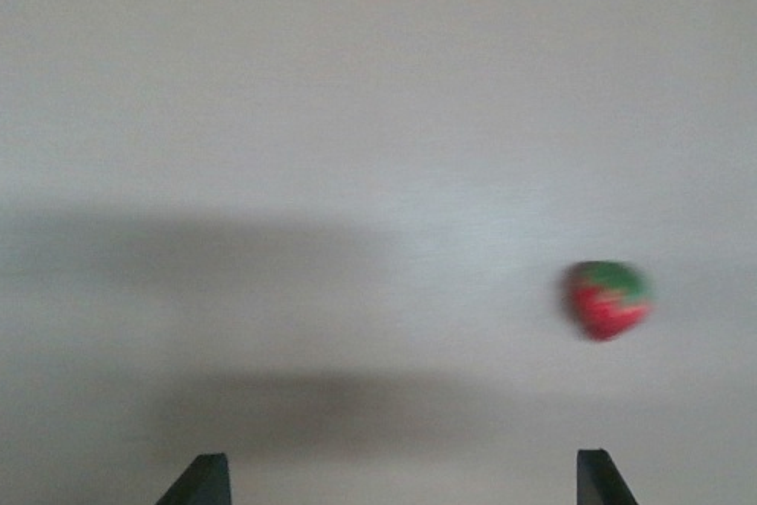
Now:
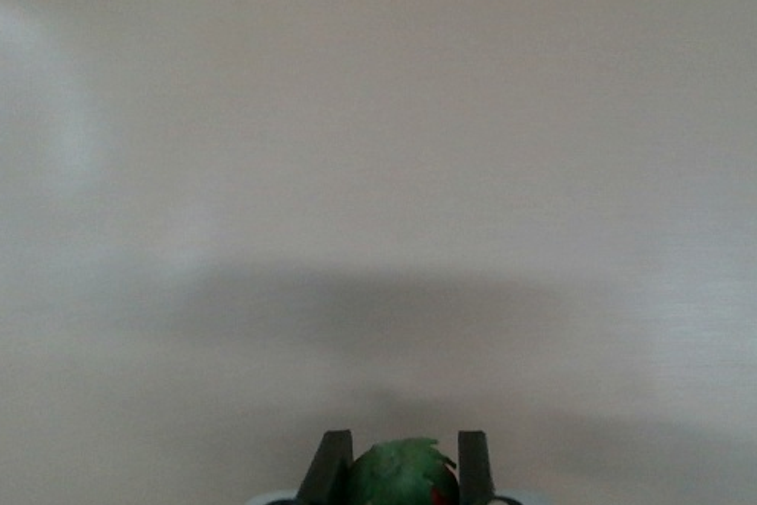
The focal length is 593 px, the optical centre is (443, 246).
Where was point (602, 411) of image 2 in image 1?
[126, 287]
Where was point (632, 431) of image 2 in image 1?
[155, 303]
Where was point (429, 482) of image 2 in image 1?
moved
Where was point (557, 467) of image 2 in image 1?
[81, 343]
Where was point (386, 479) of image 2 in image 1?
moved
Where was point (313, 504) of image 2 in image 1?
on the gripper
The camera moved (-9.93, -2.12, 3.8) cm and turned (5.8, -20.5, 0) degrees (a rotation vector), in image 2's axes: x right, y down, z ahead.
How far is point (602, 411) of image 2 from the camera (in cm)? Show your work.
In image 1: (126, 287)
Lens distortion: small
Without the rotation = (126, 287) rotated by (-5.8, 20.5, 0) degrees = (362, 341)
Disparity in x = 362 - 602 = -240 px
Pixels from centre = 362 - 443 = -81 px
Depth = (focal length * move right - pixels from centre * move ahead) / disparity = (593 * (-9.93) - (-81) * 3.8) / (-240) = (-5888.49 - (-307.8)) / (-240) = -5580.69 / (-240) = 23.3 cm
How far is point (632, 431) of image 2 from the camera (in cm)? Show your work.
In image 1: (155, 303)
Lens distortion: small
Without the rotation = (155, 303) rotated by (-5.8, 20.5, 0) degrees = (385, 356)
Disparity in x = 385 - 632 = -247 px
Pixels from centre = 385 - 443 = -58 px
Depth = (focal length * move right - pixels from centre * move ahead) / disparity = (593 * (-9.93) - (-58) * 3.8) / (-247) = (-5888.49 - (-220.4)) / (-247) = -5668.09 / (-247) = 22.9 cm
